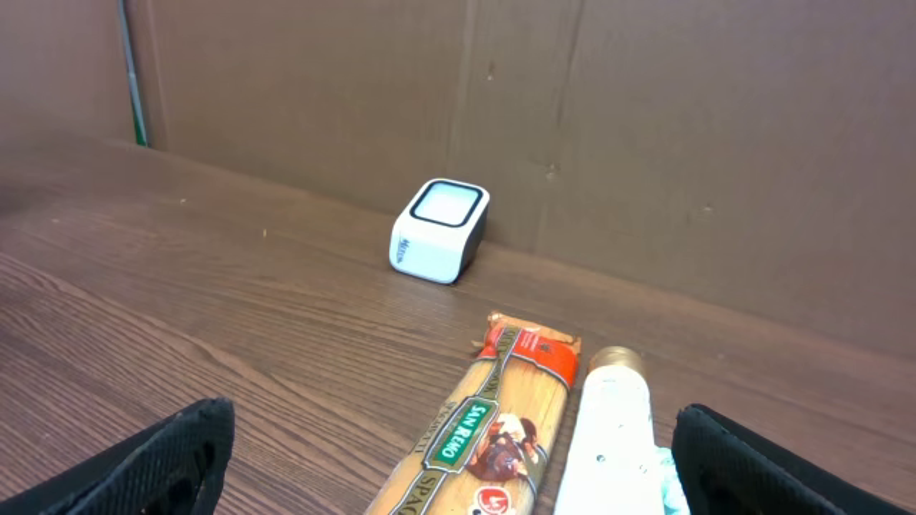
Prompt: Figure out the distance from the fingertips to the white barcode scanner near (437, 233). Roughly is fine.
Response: Approximately 17 in.

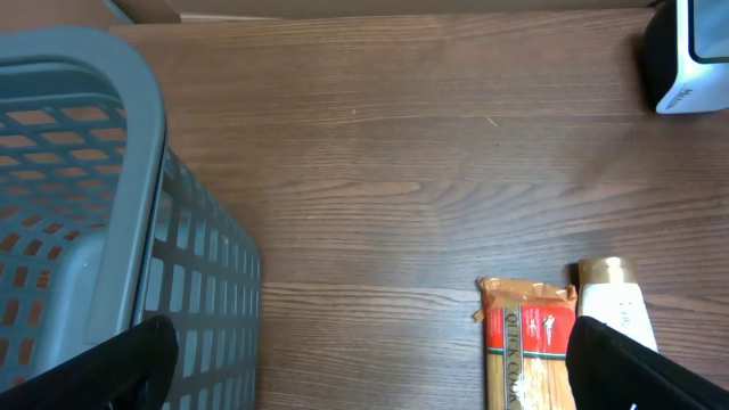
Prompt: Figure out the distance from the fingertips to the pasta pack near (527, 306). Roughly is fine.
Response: Approximately 12 in.

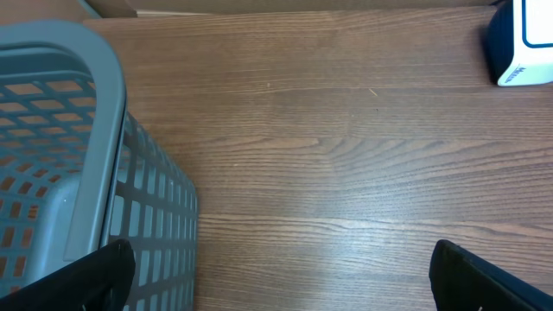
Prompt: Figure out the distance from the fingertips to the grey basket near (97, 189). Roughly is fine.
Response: Approximately 4 in.

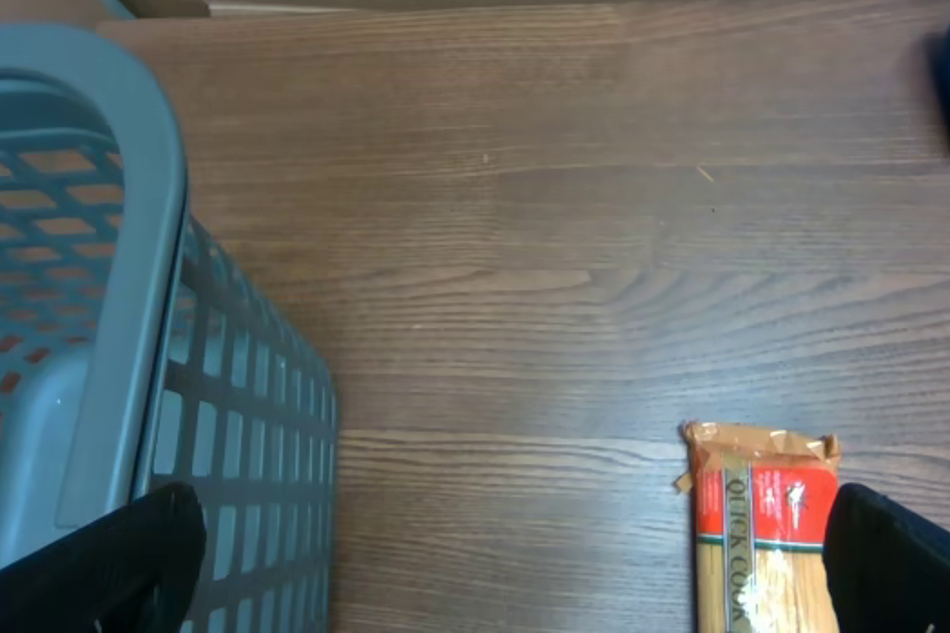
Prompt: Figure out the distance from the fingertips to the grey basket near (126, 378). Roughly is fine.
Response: Approximately 4 in.

